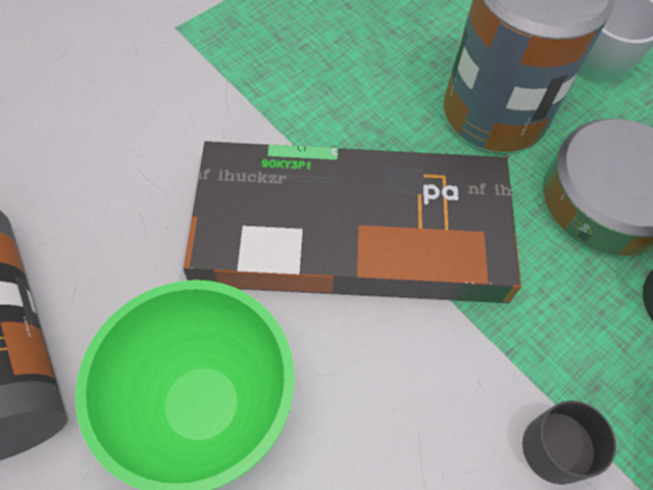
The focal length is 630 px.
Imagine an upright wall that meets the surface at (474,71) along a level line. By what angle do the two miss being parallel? around 0 degrees
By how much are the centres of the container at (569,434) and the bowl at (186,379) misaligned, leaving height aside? around 19.1 cm
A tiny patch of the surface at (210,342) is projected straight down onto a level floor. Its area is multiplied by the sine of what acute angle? around 44 degrees
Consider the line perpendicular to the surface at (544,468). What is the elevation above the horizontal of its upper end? around 1 degree
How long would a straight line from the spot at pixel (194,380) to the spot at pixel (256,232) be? around 8.9 cm
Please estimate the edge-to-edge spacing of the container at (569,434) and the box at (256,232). around 6.6 cm
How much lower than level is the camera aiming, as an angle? around 63 degrees
